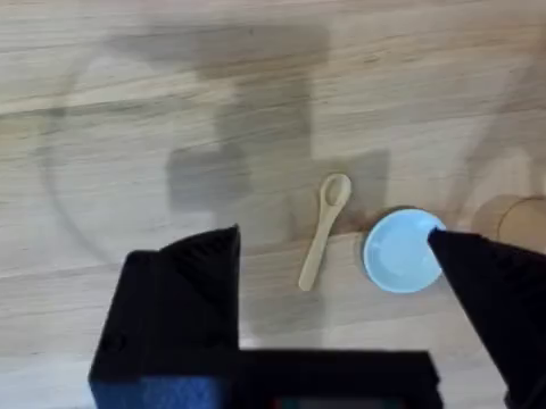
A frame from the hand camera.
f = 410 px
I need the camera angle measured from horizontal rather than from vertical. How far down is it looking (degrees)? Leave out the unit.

75

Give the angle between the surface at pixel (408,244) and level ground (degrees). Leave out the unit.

3

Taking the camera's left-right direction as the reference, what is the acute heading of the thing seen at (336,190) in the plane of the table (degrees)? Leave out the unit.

70

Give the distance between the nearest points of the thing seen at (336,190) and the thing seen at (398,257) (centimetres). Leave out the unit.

3

